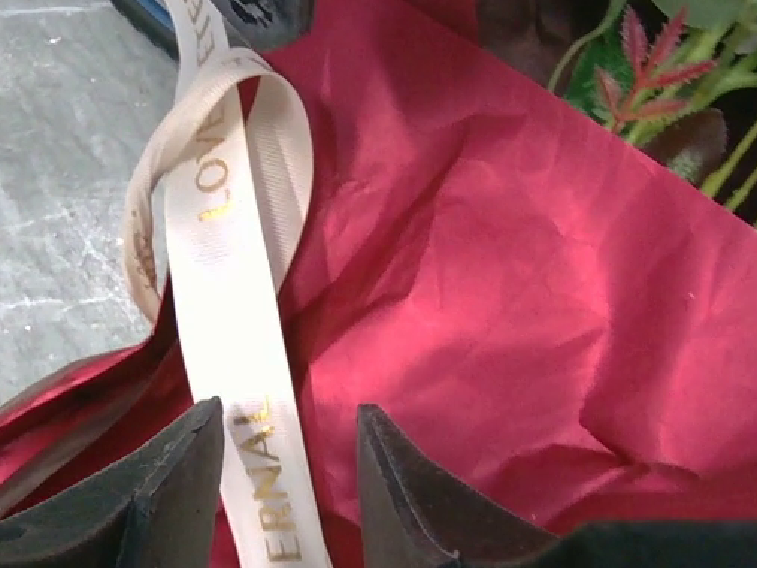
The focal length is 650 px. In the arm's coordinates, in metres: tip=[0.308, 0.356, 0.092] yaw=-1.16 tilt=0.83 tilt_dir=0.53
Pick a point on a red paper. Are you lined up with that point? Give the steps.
Red paper: at (617, 362)
Where the gripper would land if lowered vertically: (292, 412)
Offset right in the picture: about 0.075 m
Offset up in the picture: about 0.013 m
Picture right, in the arm's axes = (cos(yaw), sin(yaw)) = (cos(-1.16), sin(-1.16)) = (0.399, -0.917)
Picture up, in the arm's axes = (-sin(yaw), cos(yaw)) = (0.917, 0.399)
Move = offset right * picture right + offset up * picture up = 0.075 * (0.399, -0.917) + 0.013 * (0.917, 0.399) = (0.042, -0.064) m
New position = tip + move = (0.308, 0.356) + (0.042, -0.064) = (0.350, 0.292) m
Length of the move = sqrt(0.042^2 + (-0.064)^2) = 0.077 m
Lined up (within 0.02 m)? 0.077 >= 0.02, so no
